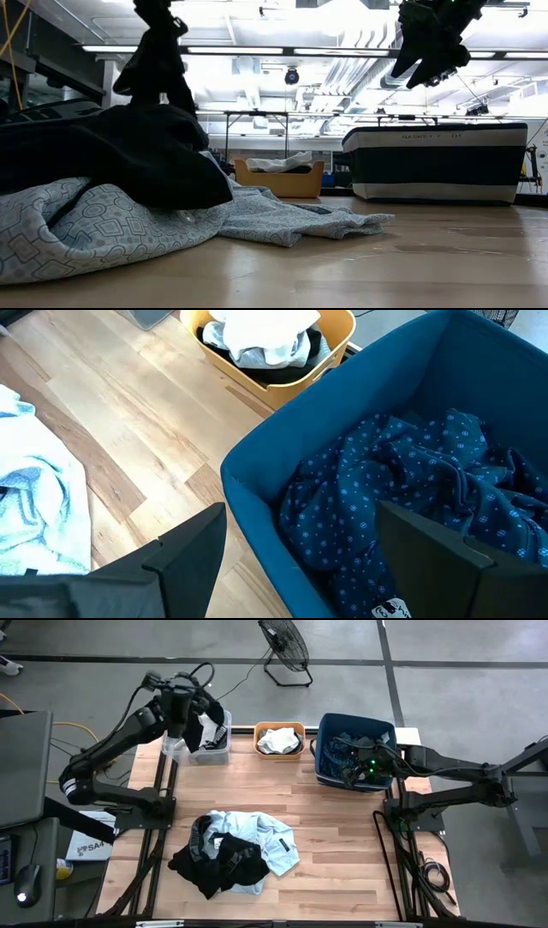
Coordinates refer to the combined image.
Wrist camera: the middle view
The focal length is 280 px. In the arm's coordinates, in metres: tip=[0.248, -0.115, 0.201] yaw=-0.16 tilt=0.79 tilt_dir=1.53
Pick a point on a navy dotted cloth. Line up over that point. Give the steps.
Navy dotted cloth: pixel (402, 498)
Spot straight below the gripper: (312, 554)
Gap right in the image ~ 0.078 m
Gap up in the image ~ 0.042 m
Image right, in the arm's axes = (cos(yaw), sin(yaw)) = (cos(-0.16), sin(-0.16)) = (0.987, -0.159)
Image up, in the arm's axes = (-sin(yaw), cos(yaw)) = (0.159, 0.987)
Move = gap right * image right + gap up * image up = 0.078 * (0.987, -0.159) + 0.042 * (0.159, 0.987) = (0.084, 0.029) m
New position = tip + move = (0.248, -0.115) + (0.084, 0.029) = (0.332, -0.086) m
Length of the move = sqrt(0.084**2 + 0.029**2) = 0.089 m
Lined up before the move (within 0.02 m)? 0.089 >= 0.02, so no
